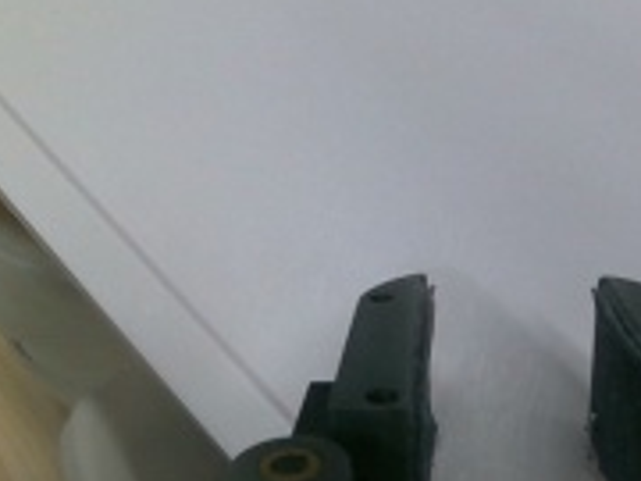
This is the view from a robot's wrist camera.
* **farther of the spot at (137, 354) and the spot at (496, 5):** the spot at (496, 5)
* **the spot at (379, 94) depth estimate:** 14 centimeters
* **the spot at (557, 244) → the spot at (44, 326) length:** 16 centimeters
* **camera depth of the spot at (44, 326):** 22 centimeters
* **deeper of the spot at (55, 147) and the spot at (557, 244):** the spot at (55, 147)
